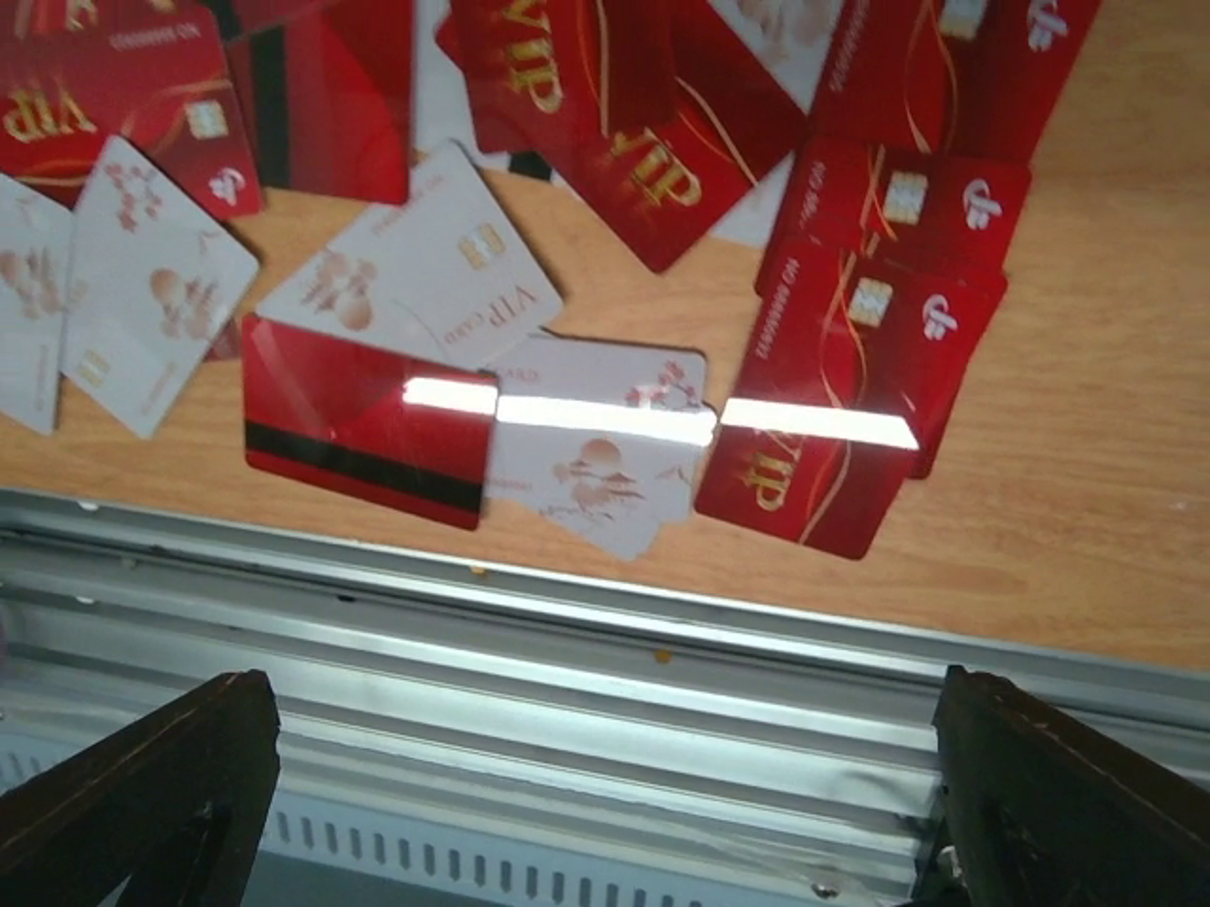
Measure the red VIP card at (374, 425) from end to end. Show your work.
Actual size: about 8.3 cm
Endpoints: (243, 393), (487, 454)
Size in the image = sqrt((487 - 243)^2 + (454 - 393)^2) = 252 px
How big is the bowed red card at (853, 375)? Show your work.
Actual size: about 8.4 cm
Endpoints: (794, 541), (893, 266)
Size in the image = sqrt((893 - 794)^2 + (541 - 266)^2) = 292 px
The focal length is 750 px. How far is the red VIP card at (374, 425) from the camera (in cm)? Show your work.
Depth = focal length * actual size / size in the image = 750 * 8.3 / 252 = 24.7 cm
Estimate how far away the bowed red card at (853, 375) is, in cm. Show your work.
Depth = focal length * actual size / size in the image = 750 * 8.4 / 292 = 21.6 cm
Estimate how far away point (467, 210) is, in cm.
20.3
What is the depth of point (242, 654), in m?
0.28
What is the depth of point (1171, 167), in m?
0.17
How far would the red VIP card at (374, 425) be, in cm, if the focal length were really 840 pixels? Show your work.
Depth = focal length * actual size / size in the image = 840 * 8.3 / 252 = 27.7 cm
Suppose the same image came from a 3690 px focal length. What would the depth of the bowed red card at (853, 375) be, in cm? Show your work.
Depth = focal length * actual size / size in the image = 3690 * 8.4 / 292 = 106.2 cm
